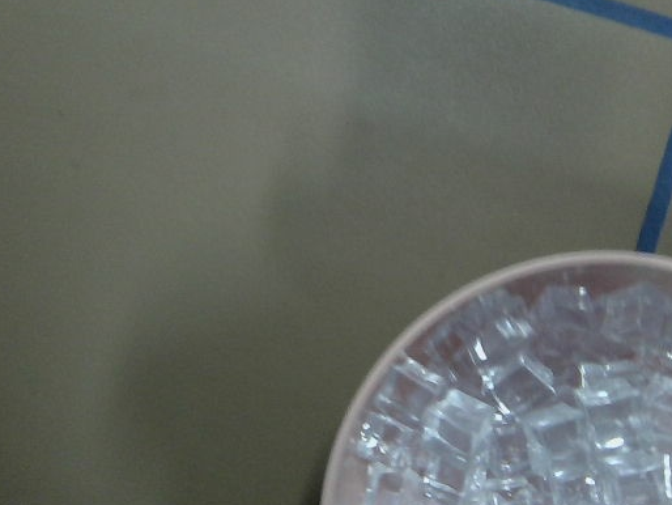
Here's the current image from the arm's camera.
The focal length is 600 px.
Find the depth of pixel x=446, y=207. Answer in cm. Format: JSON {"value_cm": 30.7}
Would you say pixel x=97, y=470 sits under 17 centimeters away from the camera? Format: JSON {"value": false}
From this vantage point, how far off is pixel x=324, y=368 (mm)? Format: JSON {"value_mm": 312}
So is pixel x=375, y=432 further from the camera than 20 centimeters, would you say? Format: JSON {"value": true}
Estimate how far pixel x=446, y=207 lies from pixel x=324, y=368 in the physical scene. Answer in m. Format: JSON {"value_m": 0.103}
